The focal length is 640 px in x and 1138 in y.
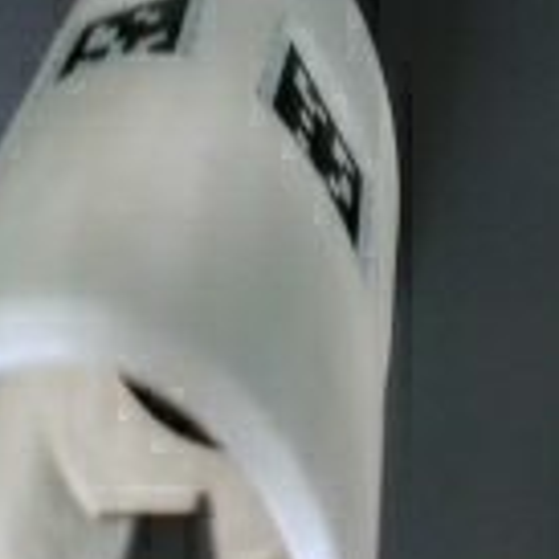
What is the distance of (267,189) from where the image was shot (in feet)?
0.311

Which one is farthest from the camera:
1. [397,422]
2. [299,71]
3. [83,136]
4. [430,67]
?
[397,422]

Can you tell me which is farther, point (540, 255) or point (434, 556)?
point (434, 556)

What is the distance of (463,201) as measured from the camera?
16.4cm

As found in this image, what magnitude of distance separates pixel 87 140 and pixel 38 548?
56 mm

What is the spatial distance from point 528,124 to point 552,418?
0.049 metres

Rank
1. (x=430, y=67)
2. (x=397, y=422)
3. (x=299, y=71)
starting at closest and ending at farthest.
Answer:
(x=299, y=71), (x=430, y=67), (x=397, y=422)

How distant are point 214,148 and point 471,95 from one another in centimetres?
8.8

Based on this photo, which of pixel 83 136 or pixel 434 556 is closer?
pixel 83 136

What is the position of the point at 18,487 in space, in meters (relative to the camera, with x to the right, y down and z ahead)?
(-0.047, 0.021, 0.126)

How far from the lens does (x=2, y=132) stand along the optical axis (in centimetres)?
17.0

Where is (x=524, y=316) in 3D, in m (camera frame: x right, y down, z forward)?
(0.066, 0.006, 0.169)

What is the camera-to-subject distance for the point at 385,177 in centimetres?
13.8

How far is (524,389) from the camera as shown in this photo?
0.174 m

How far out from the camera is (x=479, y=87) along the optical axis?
0.517 ft

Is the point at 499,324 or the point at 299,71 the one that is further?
the point at 499,324

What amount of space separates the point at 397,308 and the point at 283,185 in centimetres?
8.2

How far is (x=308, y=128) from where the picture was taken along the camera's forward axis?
10.9 centimetres

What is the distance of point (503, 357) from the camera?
6.79 inches

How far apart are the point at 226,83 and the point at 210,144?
0.011m

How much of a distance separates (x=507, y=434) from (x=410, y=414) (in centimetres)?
2.8

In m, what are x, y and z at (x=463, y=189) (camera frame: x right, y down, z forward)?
(0.048, -0.013, 0.164)

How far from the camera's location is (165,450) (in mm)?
175
